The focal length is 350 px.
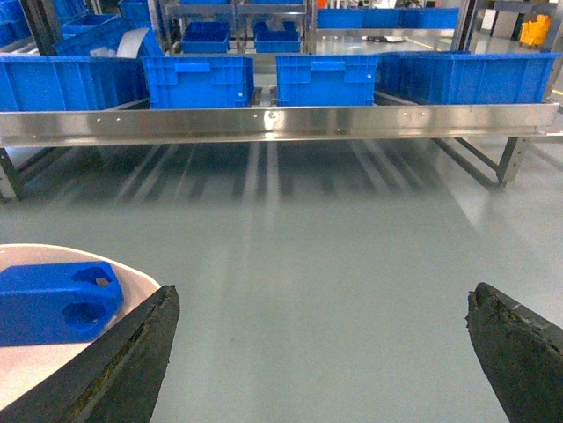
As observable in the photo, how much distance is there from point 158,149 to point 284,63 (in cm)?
94.2

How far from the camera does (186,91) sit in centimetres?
112.1

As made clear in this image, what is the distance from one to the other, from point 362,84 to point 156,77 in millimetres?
645

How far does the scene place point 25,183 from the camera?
58.01 inches

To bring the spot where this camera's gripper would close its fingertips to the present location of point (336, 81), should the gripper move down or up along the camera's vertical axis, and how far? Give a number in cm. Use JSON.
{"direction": "up", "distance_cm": 45.6}

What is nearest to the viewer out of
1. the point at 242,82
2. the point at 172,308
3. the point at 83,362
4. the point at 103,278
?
the point at 83,362

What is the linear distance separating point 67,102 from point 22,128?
156 mm

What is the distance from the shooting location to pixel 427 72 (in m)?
1.23

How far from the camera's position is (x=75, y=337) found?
0.797 feet

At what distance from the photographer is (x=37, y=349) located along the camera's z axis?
0.24m

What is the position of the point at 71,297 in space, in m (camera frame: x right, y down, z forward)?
(-0.142, 0.052, 0.233)

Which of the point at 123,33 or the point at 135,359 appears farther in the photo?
the point at 123,33

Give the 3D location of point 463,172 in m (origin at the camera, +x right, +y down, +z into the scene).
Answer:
(0.763, -0.204, 1.519)

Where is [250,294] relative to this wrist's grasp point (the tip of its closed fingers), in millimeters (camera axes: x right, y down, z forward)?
(-104, 174, 823)

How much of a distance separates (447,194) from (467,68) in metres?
0.47

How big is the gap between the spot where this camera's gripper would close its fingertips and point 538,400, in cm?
5.4

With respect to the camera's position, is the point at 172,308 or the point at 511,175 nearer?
the point at 172,308

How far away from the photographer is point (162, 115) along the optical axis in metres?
1.05

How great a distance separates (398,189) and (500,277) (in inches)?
21.12

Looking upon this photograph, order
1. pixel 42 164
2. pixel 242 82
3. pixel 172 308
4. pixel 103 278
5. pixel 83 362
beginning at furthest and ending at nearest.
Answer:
pixel 42 164, pixel 242 82, pixel 103 278, pixel 172 308, pixel 83 362

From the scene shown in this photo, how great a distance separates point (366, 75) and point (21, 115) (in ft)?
3.38

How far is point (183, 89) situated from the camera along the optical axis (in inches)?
43.96

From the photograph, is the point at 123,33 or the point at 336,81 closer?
the point at 336,81

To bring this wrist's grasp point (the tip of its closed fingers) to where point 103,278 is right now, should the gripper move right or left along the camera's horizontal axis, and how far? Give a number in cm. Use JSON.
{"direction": "left", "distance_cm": 14.3}

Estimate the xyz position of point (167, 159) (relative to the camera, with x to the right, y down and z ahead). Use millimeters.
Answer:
(-574, -291, 1699)

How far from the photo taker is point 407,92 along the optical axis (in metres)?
1.45

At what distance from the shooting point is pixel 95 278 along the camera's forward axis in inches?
10.06
